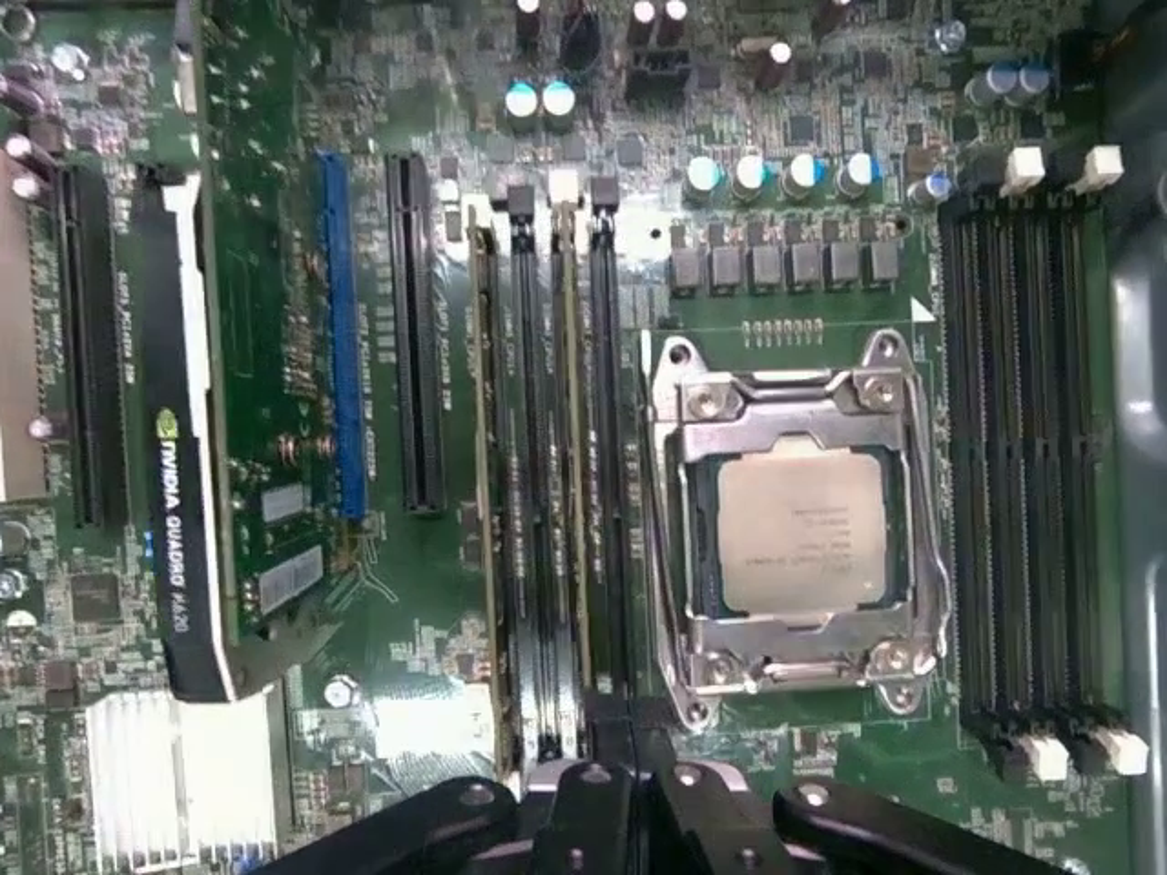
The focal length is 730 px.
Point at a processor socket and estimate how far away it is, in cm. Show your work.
Position in the image: (803, 531)
Edges: (783, 373), (807, 687)
Span in pixels = √((807 - 783)² + (687 - 373)²) = 315 px
Actual span ≈ 8.2 cm
Distance = focal length · actual span / span in pixels = 730 · 8.2 / 315 = 19.0 cm
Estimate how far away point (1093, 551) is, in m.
0.192
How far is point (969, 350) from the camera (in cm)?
18.9
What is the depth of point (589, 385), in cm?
18.8
